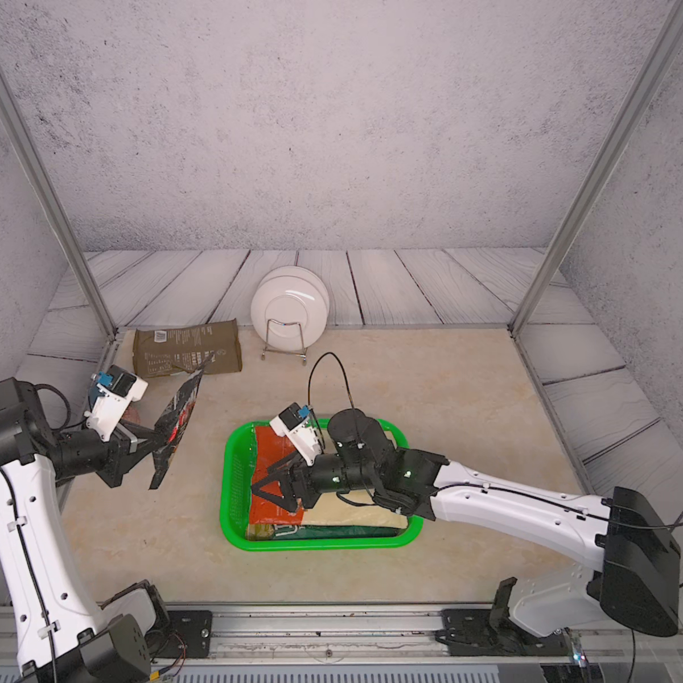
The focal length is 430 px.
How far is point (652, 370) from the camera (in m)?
0.813
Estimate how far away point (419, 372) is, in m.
1.150
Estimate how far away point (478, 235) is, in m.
1.054
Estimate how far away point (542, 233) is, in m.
1.045
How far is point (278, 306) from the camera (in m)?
1.081
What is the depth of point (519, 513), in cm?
47.8
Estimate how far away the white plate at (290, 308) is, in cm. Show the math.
Real size ~ 20.5 cm
Endpoints: (251, 299), (328, 317)
Apparent size = sqrt((328 - 251)**2 + (317 - 299)**2) = 79 px
Distance = focal length * real size / apparent size = 430 * 20.5 / 79 = 111.6 cm
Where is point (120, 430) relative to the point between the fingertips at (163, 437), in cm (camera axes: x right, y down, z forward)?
-3.2, -2.5, -8.3
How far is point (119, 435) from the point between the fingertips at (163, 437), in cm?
10.3
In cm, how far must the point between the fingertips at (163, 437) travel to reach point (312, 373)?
24.3
